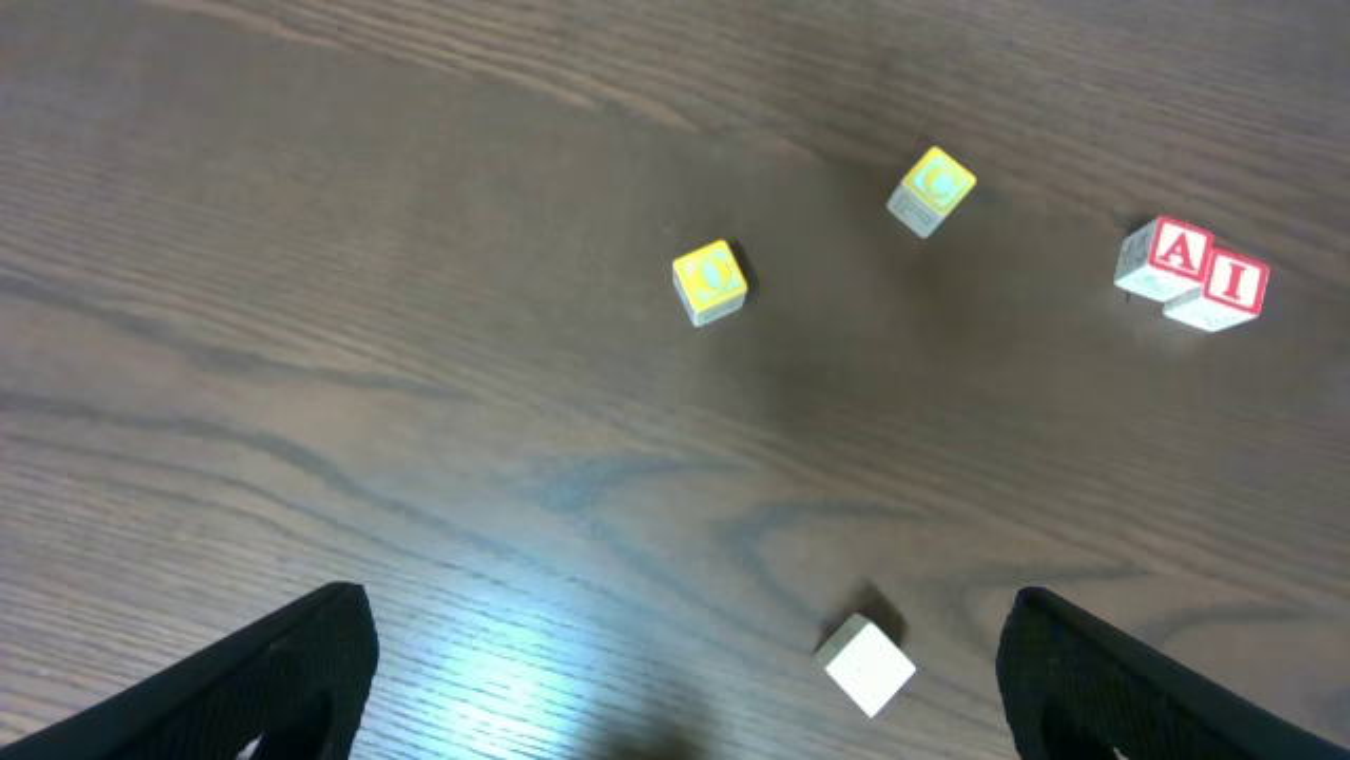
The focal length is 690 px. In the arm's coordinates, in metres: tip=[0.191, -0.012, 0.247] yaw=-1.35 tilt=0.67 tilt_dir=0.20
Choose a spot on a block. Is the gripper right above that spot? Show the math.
Block: at (865, 661)
Where the gripper would land: (669, 554)
Offset right in the image ≈ 0.090 m
Offset up in the image ≈ -0.047 m
Image right, in the arm's axes = (cos(yaw), sin(yaw)) = (cos(-1.35), sin(-1.35)) = (0.219, -0.976)
Image up, in the arm's axes = (-sin(yaw), cos(yaw)) = (0.976, 0.219)
Move = offset right × image right + offset up × image up = 0.090 × (0.219, -0.976) + (-0.047) × (0.976, 0.219) = (-0.026, -0.098) m
New position = tip + move = (0.191, -0.012) + (-0.026, -0.098) = (0.165, -0.110) m
Length of the move = √((-0.026)² + (-0.098)²) = 0.101 m
Lined up (within 0.02 m)? 0.101 ≥ 0.02, so no
